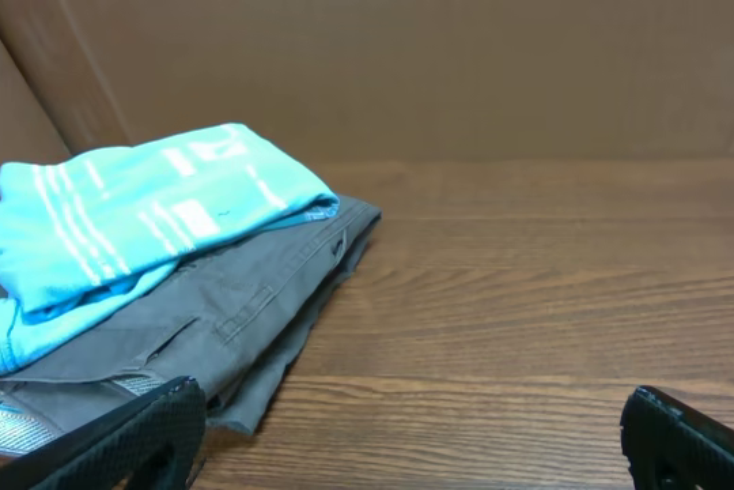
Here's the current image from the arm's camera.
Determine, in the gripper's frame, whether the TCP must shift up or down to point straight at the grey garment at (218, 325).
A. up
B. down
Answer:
B. down
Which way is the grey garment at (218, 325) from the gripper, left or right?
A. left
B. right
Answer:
A. left
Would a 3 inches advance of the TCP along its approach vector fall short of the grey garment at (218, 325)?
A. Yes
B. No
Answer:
A. Yes
